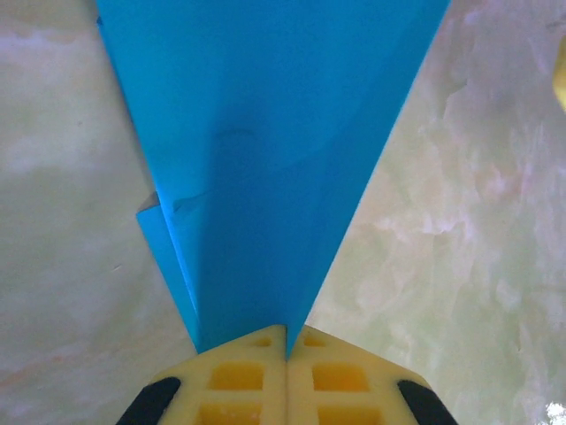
Prompt: Work out how far the point at 495,182 is from the camera's viewpoint.
Response: 170 millimeters

Prompt: If you measured straight from the point at 531,96 to the point at 464,320 with a ruler, what would you get?
Response: 135 millimeters

Prompt: Find the depth of the point at 314,171.
Response: 108 millimeters

Prompt: depth check: the point at 531,96 vs the point at 171,383, which is farther
Response: The point at 531,96

